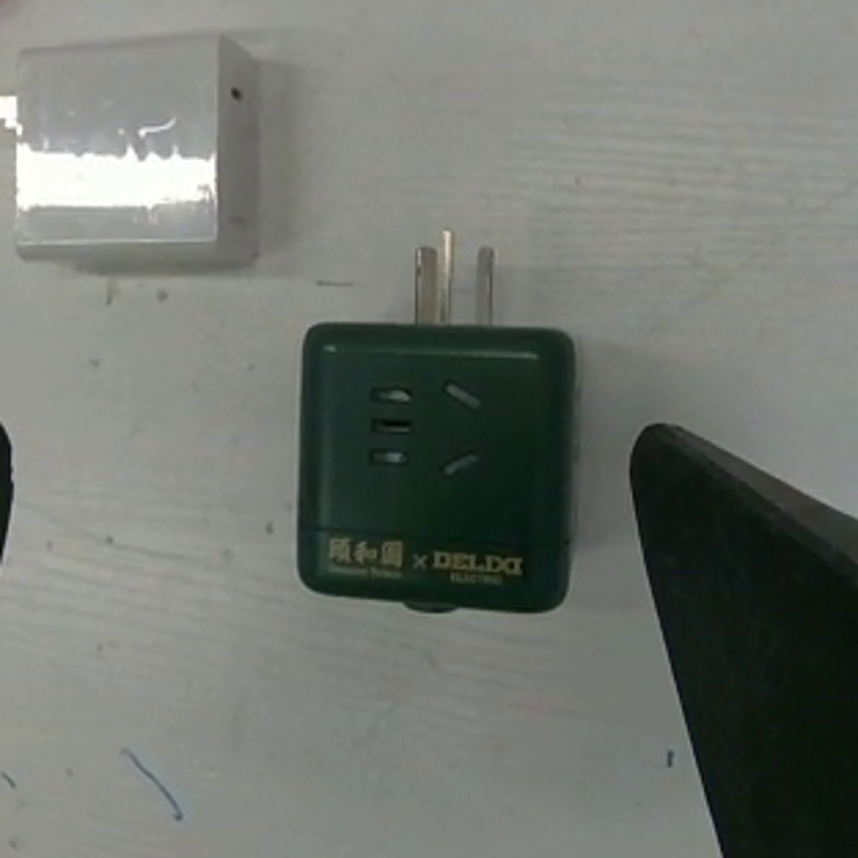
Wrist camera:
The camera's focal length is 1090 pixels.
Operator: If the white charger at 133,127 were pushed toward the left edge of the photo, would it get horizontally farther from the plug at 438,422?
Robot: yes
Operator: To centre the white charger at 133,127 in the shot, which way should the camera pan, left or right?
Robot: left
